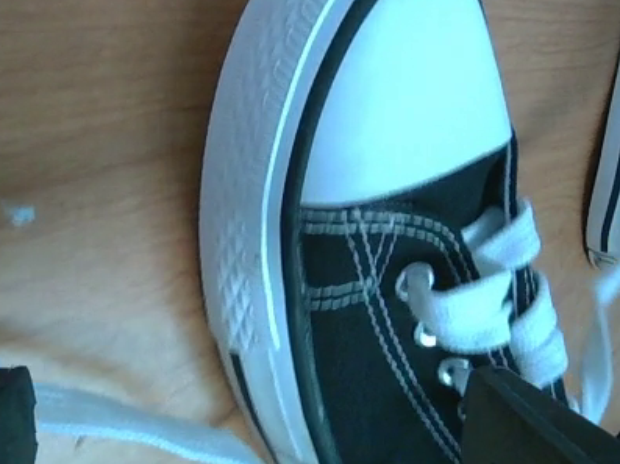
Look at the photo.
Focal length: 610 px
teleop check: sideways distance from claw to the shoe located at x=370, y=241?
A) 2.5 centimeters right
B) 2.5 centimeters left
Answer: A
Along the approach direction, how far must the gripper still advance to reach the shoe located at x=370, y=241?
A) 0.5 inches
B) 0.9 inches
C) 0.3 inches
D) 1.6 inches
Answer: D
